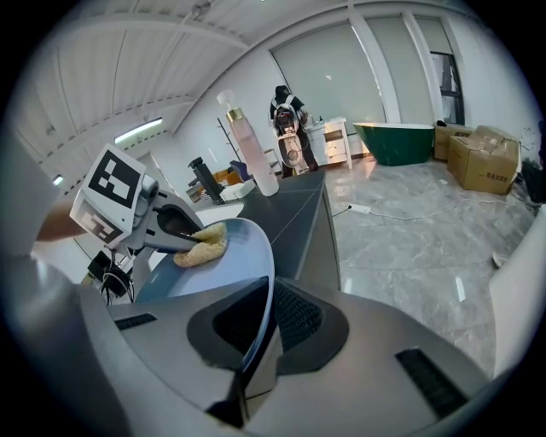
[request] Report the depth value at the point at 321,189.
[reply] Seen from the camera, the point at 321,189 lies at a depth of 241 mm.
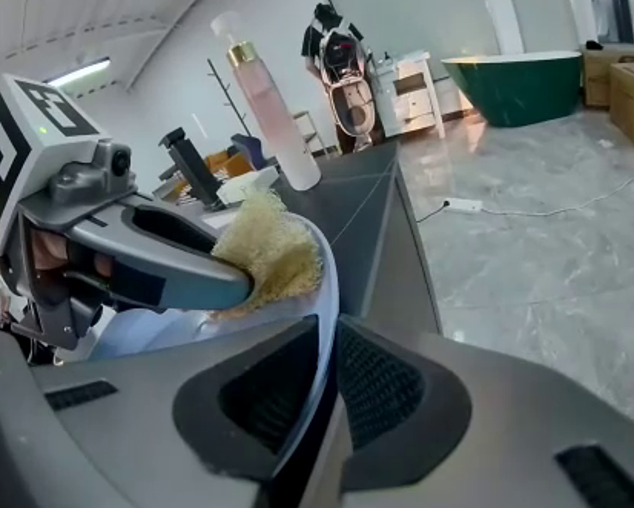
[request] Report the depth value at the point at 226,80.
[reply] Seen from the camera, the point at 226,80 lies at a depth of 2601 mm.
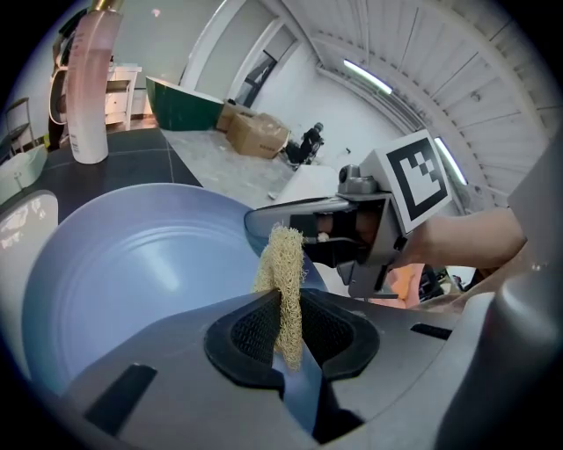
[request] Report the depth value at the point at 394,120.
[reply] Seen from the camera, the point at 394,120 lies at a depth of 2307 mm.
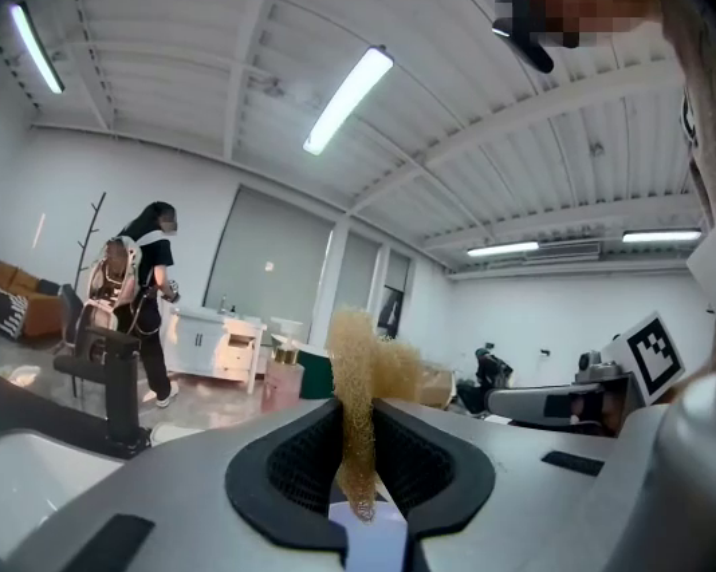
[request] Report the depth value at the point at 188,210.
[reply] Seen from the camera, the point at 188,210 lies at a depth of 2119 mm.
